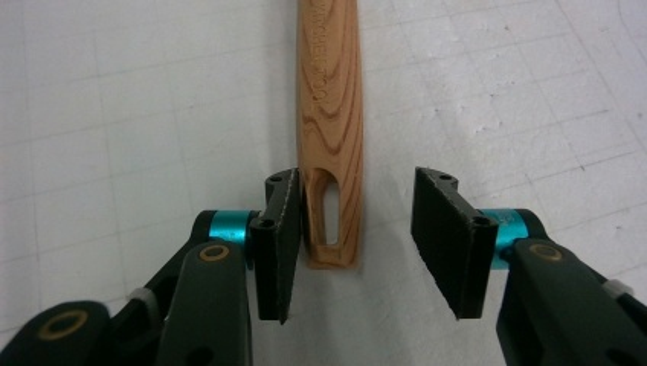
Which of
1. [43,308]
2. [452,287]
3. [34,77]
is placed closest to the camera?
[452,287]

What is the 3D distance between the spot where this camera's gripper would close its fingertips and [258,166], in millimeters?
33

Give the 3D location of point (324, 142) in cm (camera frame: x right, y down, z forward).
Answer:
(0.0, -1.2, 10.2)

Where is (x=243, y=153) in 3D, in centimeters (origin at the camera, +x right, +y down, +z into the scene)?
(-2.8, -1.0, 11.6)

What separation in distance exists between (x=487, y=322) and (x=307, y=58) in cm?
10.4

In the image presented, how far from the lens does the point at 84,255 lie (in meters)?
0.102

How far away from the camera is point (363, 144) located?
121 millimetres

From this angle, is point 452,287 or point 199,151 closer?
point 452,287

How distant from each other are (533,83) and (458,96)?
1.37 inches

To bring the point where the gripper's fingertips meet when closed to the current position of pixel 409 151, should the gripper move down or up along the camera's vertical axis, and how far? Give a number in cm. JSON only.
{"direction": "up", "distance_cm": 1.8}

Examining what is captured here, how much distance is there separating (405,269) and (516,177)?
5.6cm

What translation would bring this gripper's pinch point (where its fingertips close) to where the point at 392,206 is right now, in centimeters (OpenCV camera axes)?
(1.6, 0.2, 0.3)

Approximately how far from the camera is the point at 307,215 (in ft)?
0.287

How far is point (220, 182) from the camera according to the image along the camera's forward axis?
11.3cm

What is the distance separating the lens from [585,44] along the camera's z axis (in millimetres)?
145

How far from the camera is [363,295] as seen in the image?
4.17 inches

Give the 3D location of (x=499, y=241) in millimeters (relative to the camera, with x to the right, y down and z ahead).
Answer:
(38, 13, 72)

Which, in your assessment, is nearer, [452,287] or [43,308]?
[452,287]

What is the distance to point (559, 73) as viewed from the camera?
0.139m

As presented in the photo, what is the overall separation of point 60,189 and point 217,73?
2.57 inches

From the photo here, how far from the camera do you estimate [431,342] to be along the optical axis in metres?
0.104

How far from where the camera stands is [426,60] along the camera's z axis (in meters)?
0.135

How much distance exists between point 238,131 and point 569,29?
5.98 inches

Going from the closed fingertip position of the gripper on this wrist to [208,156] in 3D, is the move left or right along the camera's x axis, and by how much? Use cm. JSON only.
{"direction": "left", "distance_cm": 4.9}

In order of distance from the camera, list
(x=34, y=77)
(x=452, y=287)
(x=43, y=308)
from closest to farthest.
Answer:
(x=452, y=287), (x=43, y=308), (x=34, y=77)

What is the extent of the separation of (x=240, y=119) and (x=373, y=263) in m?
0.068
